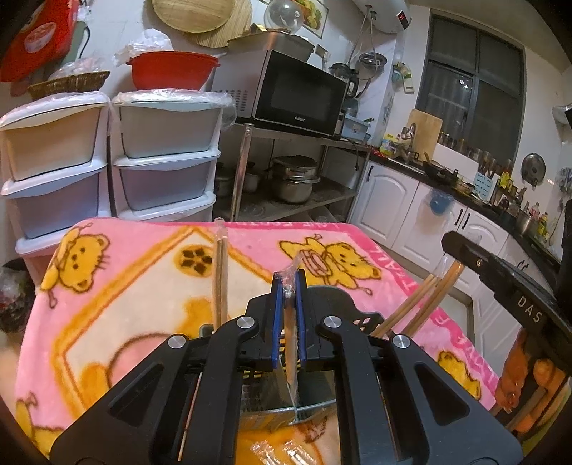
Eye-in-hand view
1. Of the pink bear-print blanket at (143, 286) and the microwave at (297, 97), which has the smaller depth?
The pink bear-print blanket.
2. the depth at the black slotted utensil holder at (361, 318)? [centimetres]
19.9 centimetres.
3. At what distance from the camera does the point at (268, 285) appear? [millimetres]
376 millimetres.
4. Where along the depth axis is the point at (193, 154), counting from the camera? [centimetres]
57.3 centimetres.
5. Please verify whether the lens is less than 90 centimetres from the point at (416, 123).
No.
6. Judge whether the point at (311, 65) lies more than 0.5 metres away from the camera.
Yes.
